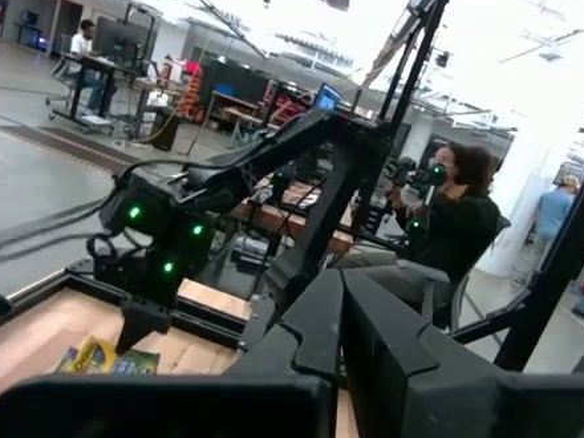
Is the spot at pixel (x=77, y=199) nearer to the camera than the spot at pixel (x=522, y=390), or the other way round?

Looks like the spot at pixel (x=522, y=390).

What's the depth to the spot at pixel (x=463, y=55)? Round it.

4.8 m.

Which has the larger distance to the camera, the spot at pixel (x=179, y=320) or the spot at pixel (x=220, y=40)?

It would be the spot at pixel (x=220, y=40).

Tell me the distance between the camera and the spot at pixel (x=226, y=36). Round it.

It's 5.2 m away.

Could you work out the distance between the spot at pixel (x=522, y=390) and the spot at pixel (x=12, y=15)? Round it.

They're about 7.0 m apart.

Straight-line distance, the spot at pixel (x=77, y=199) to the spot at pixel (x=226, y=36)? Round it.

They're about 2.8 m apart.

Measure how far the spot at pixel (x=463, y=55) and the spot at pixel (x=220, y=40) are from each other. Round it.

Close to 2.9 m.

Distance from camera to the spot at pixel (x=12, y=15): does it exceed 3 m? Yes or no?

Yes.

